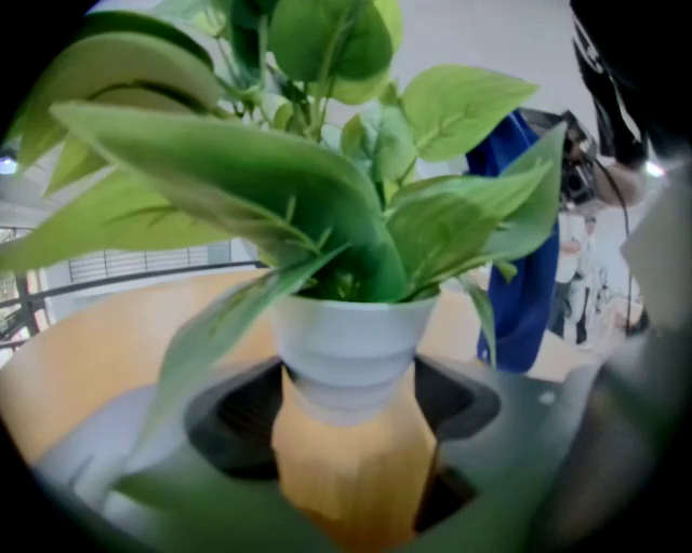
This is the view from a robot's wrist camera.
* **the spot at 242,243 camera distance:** 181.2 in
